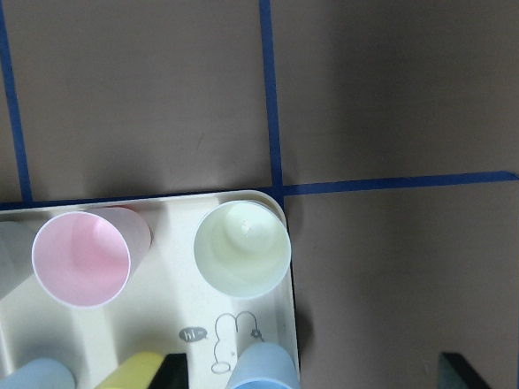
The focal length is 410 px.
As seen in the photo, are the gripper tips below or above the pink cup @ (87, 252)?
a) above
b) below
b

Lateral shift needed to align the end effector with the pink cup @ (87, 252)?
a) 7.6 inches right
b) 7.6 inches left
b

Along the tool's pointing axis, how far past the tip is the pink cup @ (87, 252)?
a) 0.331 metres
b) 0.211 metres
b

